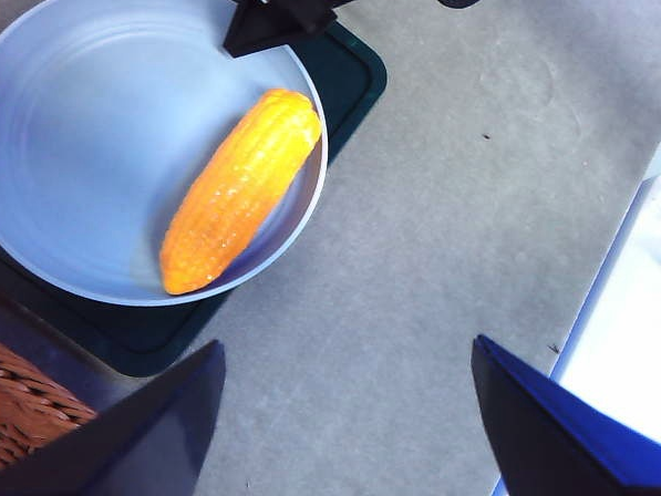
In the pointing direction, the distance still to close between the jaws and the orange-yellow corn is 6.7 inches.
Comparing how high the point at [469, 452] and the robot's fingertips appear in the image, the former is lower.
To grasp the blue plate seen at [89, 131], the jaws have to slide left.
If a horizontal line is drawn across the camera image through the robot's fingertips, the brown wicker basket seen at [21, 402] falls below it.
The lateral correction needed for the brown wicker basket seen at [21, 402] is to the left.
